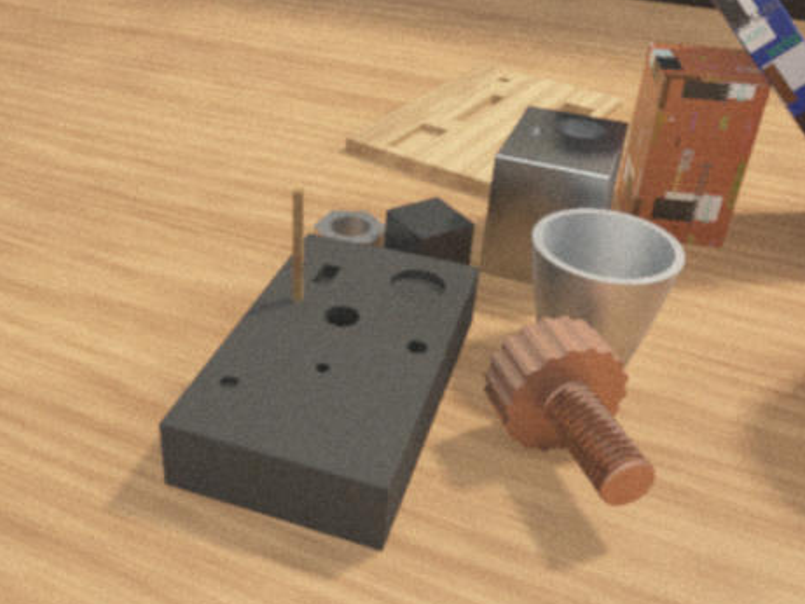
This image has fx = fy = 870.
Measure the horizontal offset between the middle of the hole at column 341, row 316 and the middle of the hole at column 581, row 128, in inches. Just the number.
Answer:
6
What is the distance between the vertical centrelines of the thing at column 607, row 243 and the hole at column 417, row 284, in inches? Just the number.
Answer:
3
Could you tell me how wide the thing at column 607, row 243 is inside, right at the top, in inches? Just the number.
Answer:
2
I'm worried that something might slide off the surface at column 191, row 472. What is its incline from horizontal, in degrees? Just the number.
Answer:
90
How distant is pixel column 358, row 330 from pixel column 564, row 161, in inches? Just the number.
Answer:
5
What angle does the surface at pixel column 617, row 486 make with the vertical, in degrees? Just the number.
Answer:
1
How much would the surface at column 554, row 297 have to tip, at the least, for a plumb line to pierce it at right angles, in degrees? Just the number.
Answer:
80
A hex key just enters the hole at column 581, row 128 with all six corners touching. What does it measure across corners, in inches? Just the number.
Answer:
1
